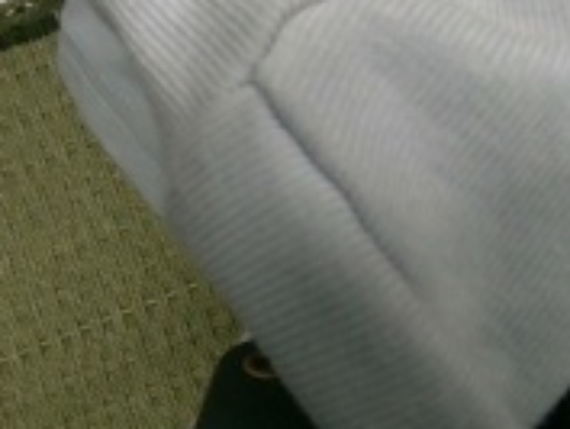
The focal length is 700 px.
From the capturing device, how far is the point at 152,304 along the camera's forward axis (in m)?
0.401

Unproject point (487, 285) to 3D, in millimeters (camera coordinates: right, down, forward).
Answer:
(20, 7, 66)

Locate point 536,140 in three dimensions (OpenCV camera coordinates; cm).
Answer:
(2.4, -0.7, 6.5)

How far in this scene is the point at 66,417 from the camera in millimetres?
394

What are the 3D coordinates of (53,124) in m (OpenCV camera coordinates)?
(-0.133, -0.052, 0.415)

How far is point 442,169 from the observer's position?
0.213ft

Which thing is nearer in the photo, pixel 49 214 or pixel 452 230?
pixel 452 230

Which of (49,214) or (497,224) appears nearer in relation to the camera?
(497,224)

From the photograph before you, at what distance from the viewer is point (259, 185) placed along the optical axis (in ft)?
0.207

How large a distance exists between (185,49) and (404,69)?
2.1 centimetres

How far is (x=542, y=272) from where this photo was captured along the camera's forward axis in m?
0.067

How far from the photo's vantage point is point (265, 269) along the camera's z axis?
0.064 m

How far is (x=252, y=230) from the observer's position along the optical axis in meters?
0.064

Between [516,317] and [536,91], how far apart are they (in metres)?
0.022

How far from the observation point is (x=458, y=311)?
65mm

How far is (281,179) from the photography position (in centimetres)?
6.2

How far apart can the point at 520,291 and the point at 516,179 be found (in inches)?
0.44

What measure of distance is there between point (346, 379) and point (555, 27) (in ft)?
0.133

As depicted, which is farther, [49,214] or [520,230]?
[49,214]

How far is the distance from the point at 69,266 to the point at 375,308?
0.368 m

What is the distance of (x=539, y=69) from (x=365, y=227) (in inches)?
0.90
